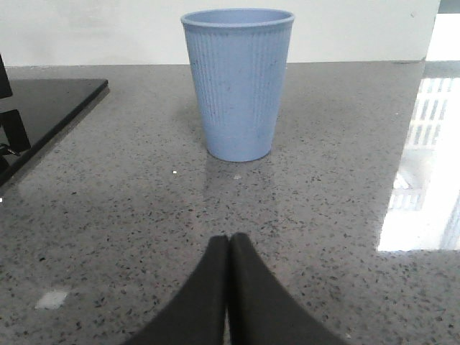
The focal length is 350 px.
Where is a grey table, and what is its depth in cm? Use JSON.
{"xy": [323, 180], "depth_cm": 26.2}
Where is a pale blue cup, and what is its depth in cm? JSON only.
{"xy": [237, 80], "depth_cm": 24.2}
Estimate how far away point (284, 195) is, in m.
0.25
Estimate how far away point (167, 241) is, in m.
0.21
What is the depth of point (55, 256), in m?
0.20
